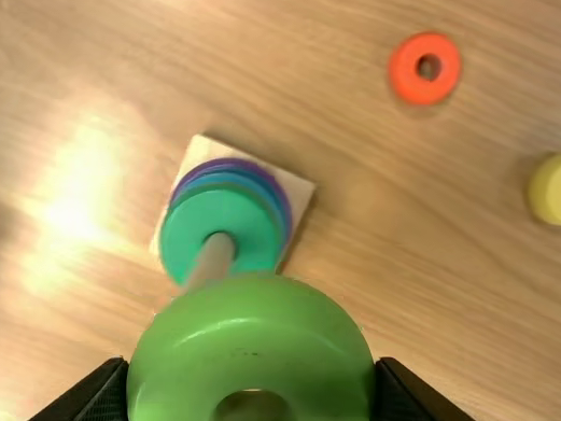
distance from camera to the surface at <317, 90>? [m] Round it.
Somewhere near 0.28 metres.

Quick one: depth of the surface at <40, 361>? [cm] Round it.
It's about 30 centimetres away.

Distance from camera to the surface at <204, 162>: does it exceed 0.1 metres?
Yes

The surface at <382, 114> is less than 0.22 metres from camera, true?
No

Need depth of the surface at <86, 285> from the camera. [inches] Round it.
Maybe 11 inches.

